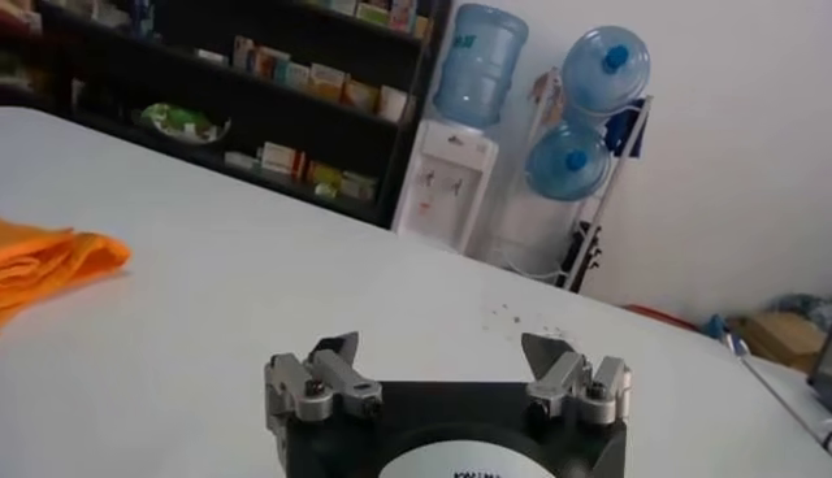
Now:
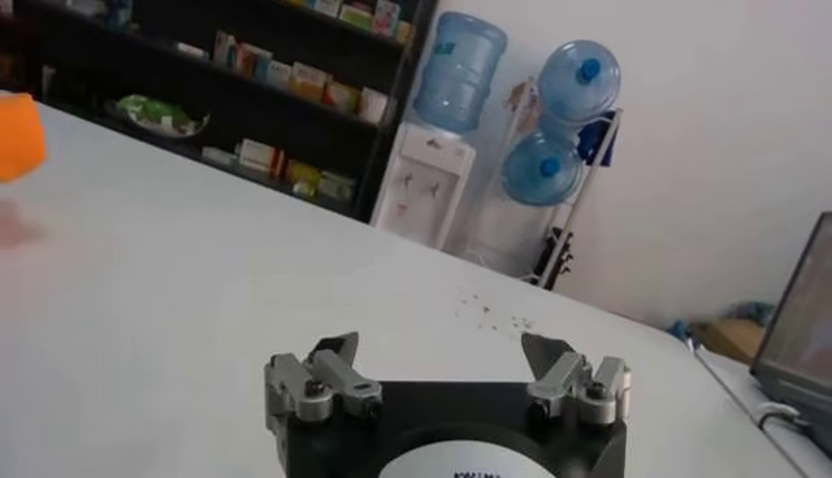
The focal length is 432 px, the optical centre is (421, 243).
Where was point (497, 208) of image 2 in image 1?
[521, 204]
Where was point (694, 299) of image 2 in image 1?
[733, 292]
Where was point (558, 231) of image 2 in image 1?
[586, 226]
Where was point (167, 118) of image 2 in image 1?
[189, 125]
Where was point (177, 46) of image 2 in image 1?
[197, 53]
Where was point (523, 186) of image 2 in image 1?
[548, 180]
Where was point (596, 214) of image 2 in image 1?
[625, 207]
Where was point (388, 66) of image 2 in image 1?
[406, 63]
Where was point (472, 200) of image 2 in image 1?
[496, 196]
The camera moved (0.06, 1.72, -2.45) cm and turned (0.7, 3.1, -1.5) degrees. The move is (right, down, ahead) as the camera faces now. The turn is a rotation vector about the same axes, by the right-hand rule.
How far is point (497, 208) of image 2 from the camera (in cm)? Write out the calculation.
Match in image 1: (521, 204)
Lens distortion: small
Without the rotation = (521, 204) rotated by (-0.7, -3.1, 1.5) degrees = (497, 212)
Parallax in y = 212 − 208 = 4 px, too small to triangulate
Estimated depth ≈ 193.7 cm
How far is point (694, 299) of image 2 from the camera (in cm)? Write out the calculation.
Match in image 1: (733, 292)
Lens distortion: small
Without the rotation = (733, 292) rotated by (-0.7, -3.1, 1.5) degrees = (698, 303)
Parallax in x = 698 − 694 = 4 px, too small to triangulate
Estimated depth ≈ 198.5 cm
